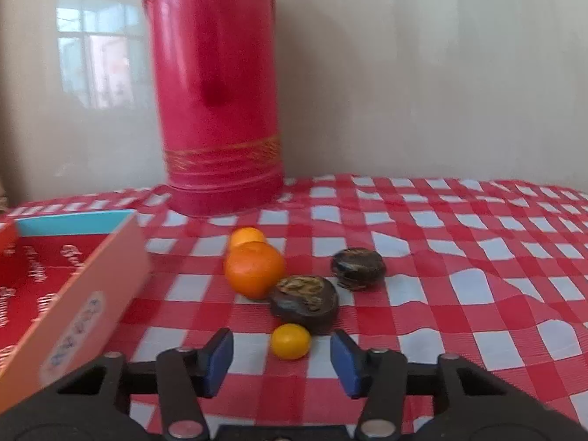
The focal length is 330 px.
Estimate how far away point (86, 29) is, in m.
0.363
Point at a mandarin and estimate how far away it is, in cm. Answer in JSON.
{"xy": [254, 275], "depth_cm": 21.3}
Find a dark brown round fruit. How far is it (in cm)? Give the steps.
Location: (304, 301)
Edges: (273, 288), (338, 314)
Apparent size = sqrt((338 - 273)^2 + (314 - 288)^2) = 70 px
Physical size ≈ 4.3 cm
Depth = focal length * physical size / apparent size = 330 * 4.3 / 70 = 20.3 cm
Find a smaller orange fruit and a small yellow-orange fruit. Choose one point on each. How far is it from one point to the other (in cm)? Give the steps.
Smaller orange fruit: pixel (247, 237), depth ≈ 25.2 cm
Small yellow-orange fruit: pixel (291, 341), depth ≈ 17.6 cm
Offset in the image plane ≈ 7.1 cm
Depth offset = 25.2 - 17.6 = 7.6 cm
Straight-line distance = sqrt(offset in the image plane^2 + depth offset^2) = sqrt(7.1^2 + 7.6^2) = 10.4 cm
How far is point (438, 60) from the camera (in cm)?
36.5
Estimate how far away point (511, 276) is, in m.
0.228
